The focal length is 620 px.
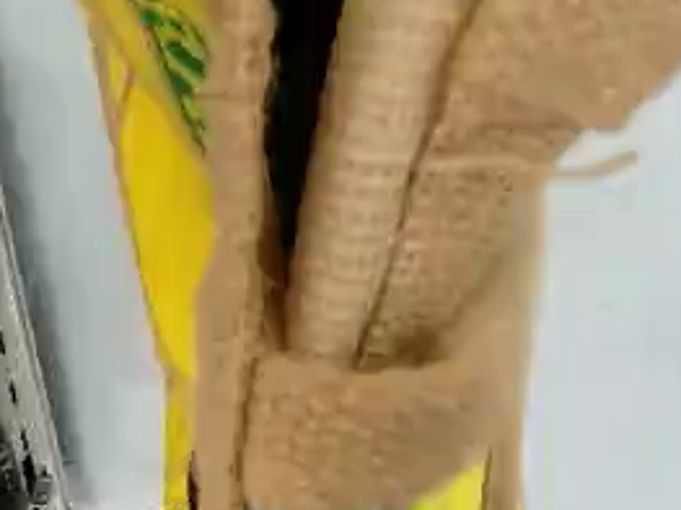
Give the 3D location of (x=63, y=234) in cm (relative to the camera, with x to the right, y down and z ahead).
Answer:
(-26.4, -2.0, 57.1)

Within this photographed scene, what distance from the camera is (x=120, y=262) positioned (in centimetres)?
58.2

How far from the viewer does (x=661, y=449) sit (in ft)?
2.117

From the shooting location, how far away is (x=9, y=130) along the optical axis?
21.22 inches

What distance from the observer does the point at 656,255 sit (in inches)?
22.87

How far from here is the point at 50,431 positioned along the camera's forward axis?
0.565m

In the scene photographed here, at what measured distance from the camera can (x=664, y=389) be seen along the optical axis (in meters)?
0.624

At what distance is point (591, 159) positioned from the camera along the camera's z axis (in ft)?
1.834

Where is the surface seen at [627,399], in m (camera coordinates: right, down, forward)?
(0.280, 0.143, 0.628)

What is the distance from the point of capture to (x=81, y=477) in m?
0.659

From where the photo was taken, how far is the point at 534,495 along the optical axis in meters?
0.664

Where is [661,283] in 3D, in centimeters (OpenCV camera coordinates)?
(29.1, 2.6, 59.0)
